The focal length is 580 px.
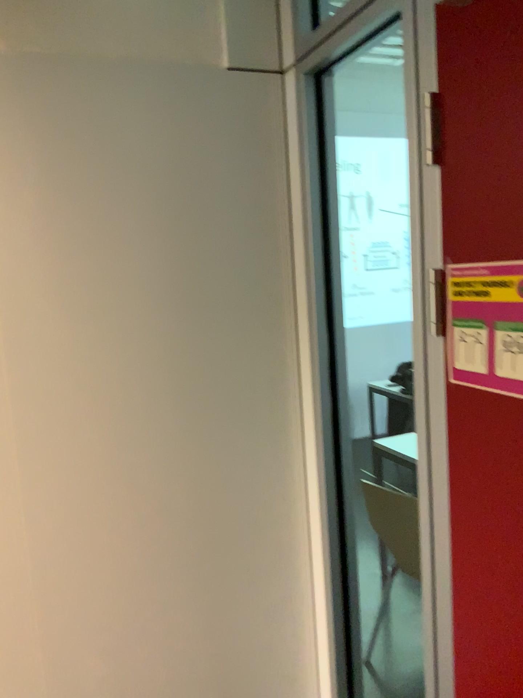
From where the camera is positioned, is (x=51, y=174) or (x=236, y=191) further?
(x=236, y=191)

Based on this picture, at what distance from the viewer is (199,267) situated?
1468mm

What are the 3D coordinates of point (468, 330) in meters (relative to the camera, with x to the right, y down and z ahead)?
(0.35, -0.02, 0.98)

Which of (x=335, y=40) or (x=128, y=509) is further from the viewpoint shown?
(x=128, y=509)

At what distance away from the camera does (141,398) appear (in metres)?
1.44

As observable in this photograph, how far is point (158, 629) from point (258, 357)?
0.75m

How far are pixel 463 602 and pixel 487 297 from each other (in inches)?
22.6

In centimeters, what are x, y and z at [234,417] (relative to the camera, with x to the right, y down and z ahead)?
(-7, 20, 154)

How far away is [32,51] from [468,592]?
1443 mm

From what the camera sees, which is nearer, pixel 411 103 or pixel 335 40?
pixel 411 103

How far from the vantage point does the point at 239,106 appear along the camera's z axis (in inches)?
58.3

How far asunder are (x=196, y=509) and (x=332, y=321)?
0.61 metres

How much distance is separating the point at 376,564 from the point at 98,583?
789 mm

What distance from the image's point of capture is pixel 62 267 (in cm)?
135

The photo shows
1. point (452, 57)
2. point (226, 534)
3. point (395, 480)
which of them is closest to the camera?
point (452, 57)

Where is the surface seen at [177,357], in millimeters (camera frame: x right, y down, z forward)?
(-210, 40, 1464)

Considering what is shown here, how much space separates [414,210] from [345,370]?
59 cm

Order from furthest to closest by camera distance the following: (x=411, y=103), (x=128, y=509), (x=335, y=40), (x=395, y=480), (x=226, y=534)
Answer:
(x=395, y=480) > (x=226, y=534) > (x=128, y=509) > (x=335, y=40) > (x=411, y=103)

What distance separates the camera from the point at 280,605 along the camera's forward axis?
5.39ft

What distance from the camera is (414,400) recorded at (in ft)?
3.75

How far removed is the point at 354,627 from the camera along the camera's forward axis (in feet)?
5.39

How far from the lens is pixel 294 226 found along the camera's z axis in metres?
1.53

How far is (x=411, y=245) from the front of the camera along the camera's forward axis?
1.10 meters
